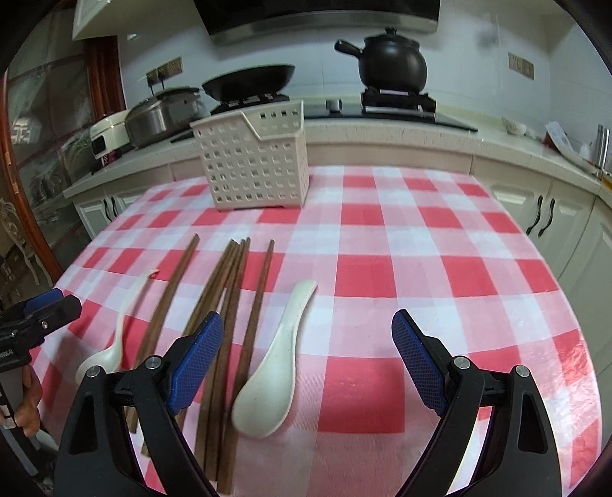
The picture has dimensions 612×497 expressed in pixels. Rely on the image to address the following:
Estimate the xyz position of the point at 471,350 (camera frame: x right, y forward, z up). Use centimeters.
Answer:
(12.9, 14.0, -7.7)

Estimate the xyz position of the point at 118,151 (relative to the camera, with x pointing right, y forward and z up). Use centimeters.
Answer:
(-81.2, 70.1, 43.6)

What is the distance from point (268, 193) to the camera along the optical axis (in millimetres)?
324

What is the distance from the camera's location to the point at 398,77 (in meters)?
0.47

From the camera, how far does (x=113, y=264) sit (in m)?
0.28

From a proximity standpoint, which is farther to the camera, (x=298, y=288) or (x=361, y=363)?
(x=298, y=288)

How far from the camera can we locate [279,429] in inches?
4.69

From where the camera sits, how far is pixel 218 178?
0.31m

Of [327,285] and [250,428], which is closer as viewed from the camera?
[250,428]

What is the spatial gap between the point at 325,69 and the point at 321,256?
2.999ft

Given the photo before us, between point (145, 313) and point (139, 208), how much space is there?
1.164ft

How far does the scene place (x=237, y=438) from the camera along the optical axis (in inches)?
4.46

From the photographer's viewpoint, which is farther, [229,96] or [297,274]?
[229,96]

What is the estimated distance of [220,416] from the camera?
0.12m

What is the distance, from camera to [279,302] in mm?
204

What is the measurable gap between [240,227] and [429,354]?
27.8 centimetres

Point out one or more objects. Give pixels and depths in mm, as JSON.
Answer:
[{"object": "black pot", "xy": [392, 57], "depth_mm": 435}, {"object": "white perforated utensil basket", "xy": [254, 161], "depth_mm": 294}]

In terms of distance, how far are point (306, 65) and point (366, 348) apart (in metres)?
1.03
